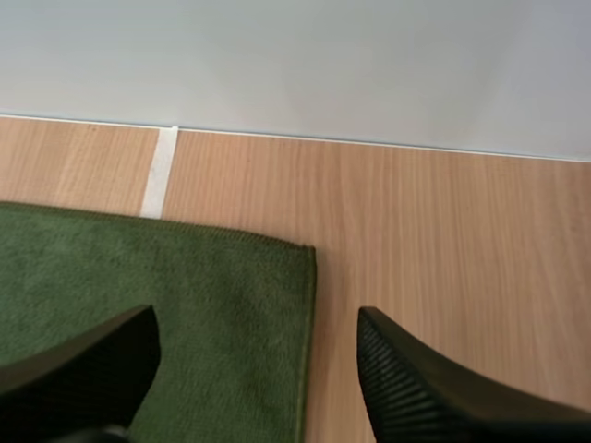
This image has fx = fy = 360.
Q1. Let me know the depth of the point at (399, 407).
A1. 3.1 in

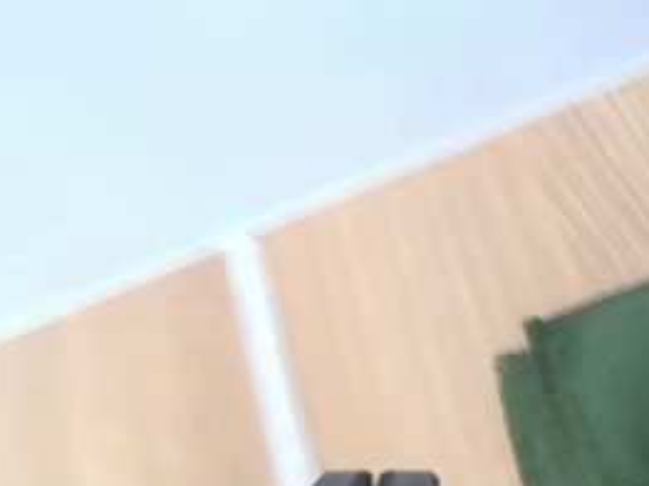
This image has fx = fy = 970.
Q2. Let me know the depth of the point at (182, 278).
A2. 14.2 in

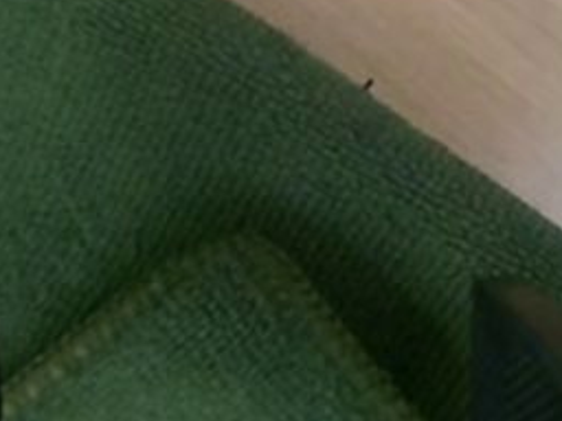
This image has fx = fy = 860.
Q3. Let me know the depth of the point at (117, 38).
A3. 5.7 in

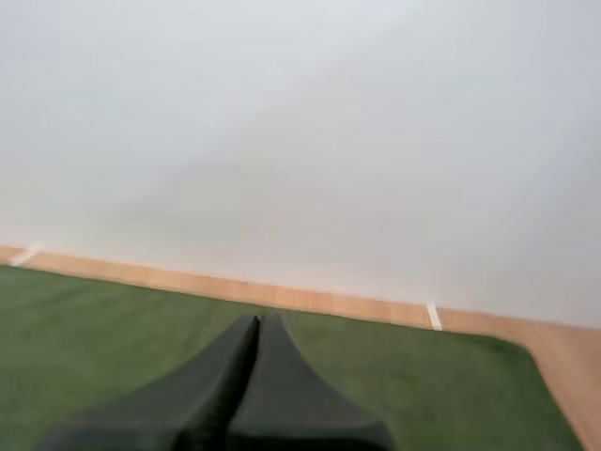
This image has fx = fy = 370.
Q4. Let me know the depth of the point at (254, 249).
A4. 20.5 in

